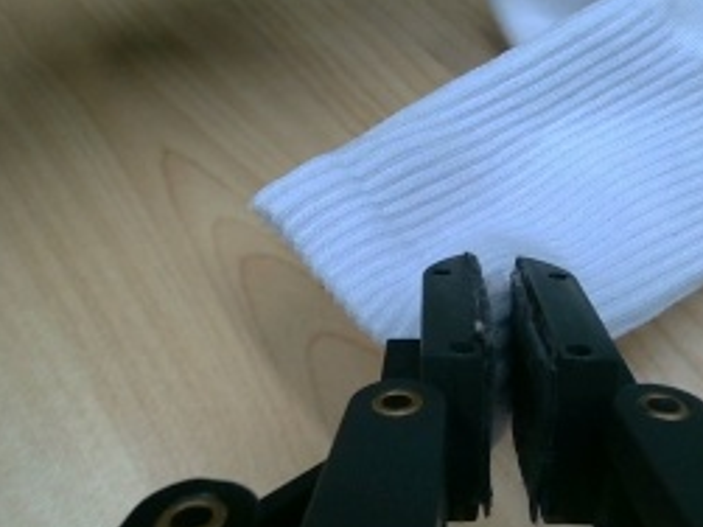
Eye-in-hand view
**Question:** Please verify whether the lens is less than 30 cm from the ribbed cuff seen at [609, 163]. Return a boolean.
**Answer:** true

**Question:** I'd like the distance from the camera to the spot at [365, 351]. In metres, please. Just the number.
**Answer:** 0.143

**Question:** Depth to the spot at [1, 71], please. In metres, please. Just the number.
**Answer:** 0.211

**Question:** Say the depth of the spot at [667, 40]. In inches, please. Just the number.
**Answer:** 5.6

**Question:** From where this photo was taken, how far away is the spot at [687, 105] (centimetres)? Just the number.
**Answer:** 13.7

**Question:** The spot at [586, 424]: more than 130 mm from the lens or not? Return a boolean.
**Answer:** false

